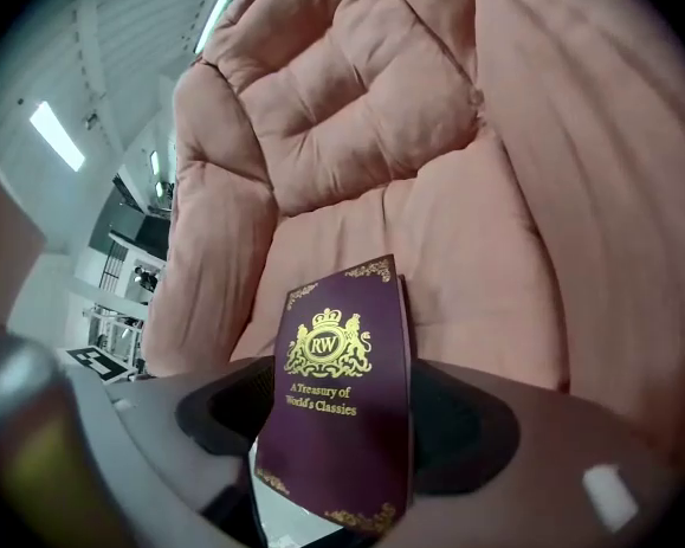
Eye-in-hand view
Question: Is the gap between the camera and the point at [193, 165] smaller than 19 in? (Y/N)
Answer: Y

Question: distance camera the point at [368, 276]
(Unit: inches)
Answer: about 7.1 in

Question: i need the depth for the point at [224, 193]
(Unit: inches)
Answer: about 10.5 in

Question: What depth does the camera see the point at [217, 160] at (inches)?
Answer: about 10.5 in

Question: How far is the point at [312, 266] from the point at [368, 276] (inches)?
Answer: about 3.7 in

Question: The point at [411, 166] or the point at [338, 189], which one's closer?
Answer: the point at [411, 166]

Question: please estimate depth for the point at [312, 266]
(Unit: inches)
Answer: about 9.7 in

